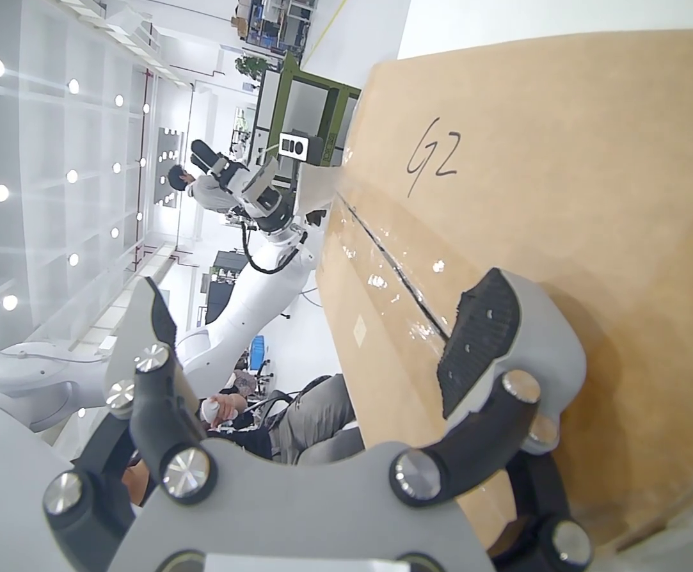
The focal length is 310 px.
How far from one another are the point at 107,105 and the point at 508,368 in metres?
7.26

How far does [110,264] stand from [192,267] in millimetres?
1651

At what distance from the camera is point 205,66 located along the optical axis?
5.67 m

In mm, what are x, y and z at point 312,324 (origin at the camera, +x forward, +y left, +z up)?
(2857, 353, -362)

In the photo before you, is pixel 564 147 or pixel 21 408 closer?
pixel 564 147

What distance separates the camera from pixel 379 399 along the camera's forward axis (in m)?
0.20

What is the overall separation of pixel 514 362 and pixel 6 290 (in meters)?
5.95

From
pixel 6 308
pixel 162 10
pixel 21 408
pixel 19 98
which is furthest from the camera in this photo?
pixel 162 10

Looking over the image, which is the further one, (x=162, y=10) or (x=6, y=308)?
(x=162, y=10)

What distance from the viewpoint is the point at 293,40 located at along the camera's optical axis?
17.925 ft

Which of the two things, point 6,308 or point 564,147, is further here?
point 6,308

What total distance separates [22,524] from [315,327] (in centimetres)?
252.1

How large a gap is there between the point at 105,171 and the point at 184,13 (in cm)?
330.0

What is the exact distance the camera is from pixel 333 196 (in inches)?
12.90

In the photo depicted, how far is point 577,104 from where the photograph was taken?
0.310ft

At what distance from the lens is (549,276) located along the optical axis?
0.10m

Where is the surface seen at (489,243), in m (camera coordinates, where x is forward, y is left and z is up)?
(0.126, -0.056, 0.017)

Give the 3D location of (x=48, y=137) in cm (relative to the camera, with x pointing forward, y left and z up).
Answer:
(375.3, 440.1, 217.0)

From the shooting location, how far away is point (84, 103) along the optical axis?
13.978ft

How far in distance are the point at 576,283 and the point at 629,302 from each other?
15mm

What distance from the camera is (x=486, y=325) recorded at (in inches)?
3.12

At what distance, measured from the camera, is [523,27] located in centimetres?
30.0

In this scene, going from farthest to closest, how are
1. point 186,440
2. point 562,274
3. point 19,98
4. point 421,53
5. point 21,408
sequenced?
point 19,98 → point 421,53 → point 21,408 → point 562,274 → point 186,440
